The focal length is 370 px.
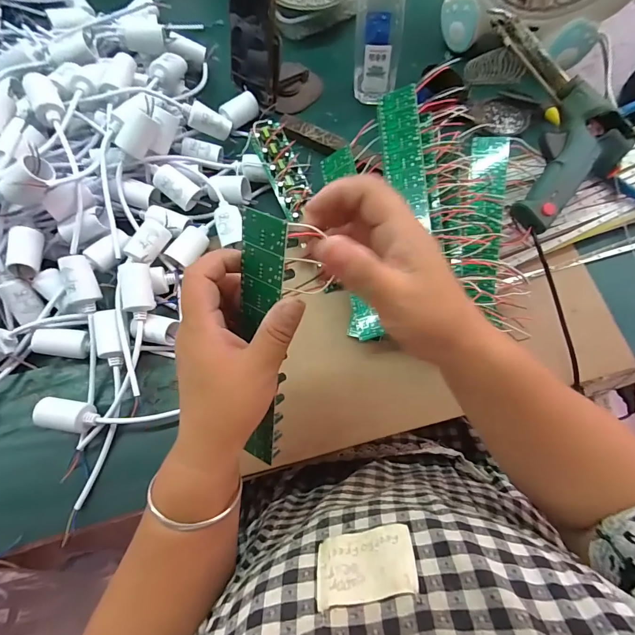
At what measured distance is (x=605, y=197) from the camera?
0.39 metres

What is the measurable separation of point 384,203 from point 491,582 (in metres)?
0.21

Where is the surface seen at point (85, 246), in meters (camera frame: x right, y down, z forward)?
(-0.238, -0.072, 0.400)

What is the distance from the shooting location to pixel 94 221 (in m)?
0.39

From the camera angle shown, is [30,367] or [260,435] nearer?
[260,435]

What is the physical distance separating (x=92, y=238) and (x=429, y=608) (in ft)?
1.42

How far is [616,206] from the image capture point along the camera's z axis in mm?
390

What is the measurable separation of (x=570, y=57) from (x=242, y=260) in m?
0.51

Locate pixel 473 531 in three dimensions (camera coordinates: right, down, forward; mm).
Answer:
(95, 131, 213)

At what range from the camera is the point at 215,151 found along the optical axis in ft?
1.48

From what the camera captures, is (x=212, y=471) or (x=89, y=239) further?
(x=89, y=239)

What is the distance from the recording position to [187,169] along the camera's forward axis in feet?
1.43

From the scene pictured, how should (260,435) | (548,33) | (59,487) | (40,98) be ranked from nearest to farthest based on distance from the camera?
1. (260,435)
2. (59,487)
3. (40,98)
4. (548,33)

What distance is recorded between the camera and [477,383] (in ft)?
0.79

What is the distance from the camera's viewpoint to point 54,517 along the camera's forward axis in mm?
346

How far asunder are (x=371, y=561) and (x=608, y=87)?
62.1cm

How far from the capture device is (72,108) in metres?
0.40

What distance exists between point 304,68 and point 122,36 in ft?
0.72

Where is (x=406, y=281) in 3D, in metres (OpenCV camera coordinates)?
(0.048, -0.019, 0.197)

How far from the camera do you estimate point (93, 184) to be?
0.41m

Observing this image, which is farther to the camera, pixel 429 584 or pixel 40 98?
pixel 40 98

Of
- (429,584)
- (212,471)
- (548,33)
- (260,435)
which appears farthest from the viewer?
(548,33)

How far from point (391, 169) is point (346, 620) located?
0.35 m
